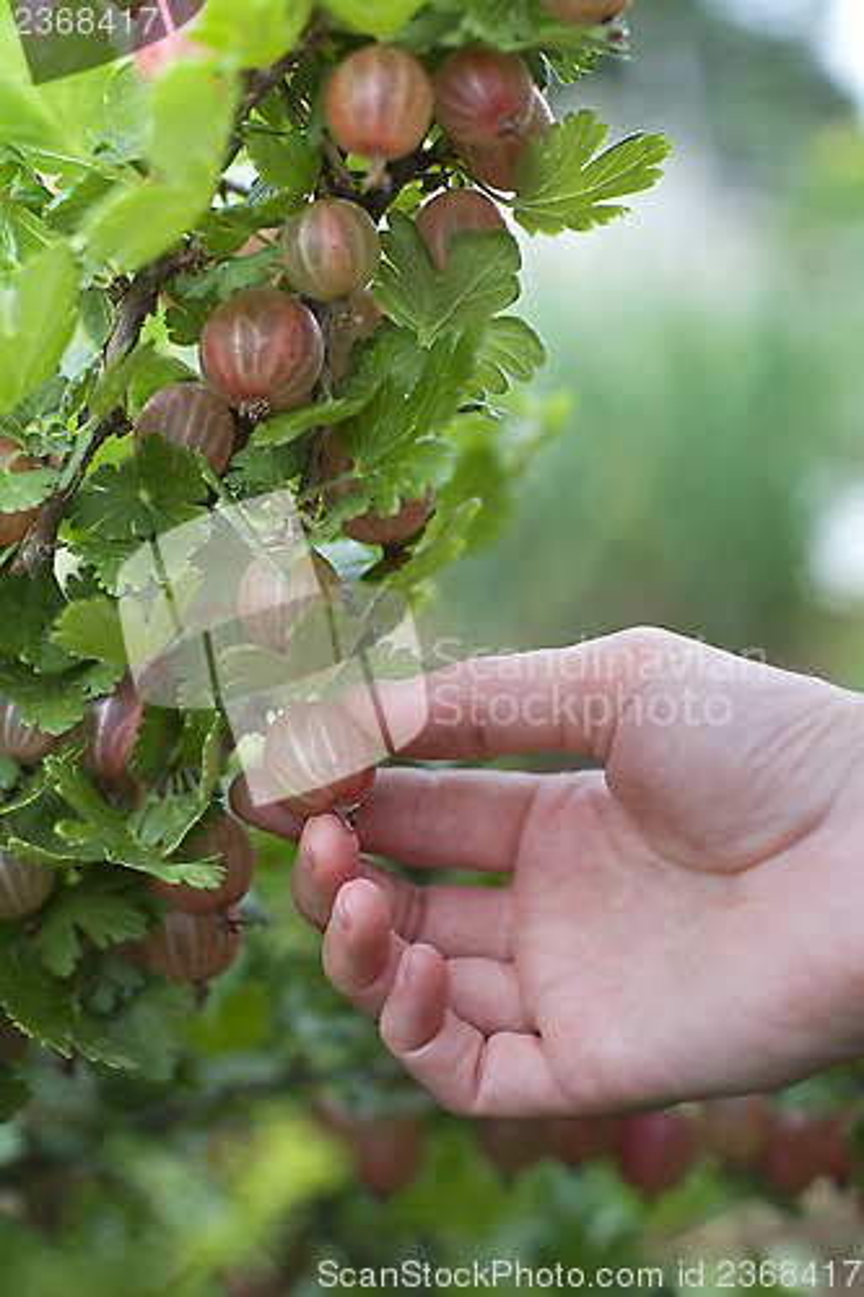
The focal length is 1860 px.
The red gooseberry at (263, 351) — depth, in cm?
Depth: 32.2 centimeters.
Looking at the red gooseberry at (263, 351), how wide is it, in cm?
Looks like 2.2 centimeters.
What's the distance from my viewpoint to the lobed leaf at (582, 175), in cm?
33.5 centimeters or so.
